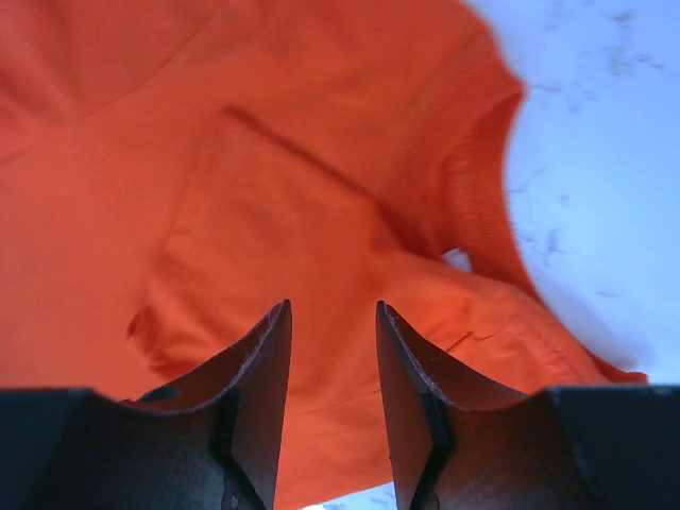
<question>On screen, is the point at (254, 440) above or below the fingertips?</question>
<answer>below</answer>
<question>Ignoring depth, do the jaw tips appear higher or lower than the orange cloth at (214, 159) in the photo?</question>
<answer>lower</answer>
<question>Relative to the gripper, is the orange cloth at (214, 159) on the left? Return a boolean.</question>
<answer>true</answer>
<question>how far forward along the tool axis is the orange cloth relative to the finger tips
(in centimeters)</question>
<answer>~10cm</answer>
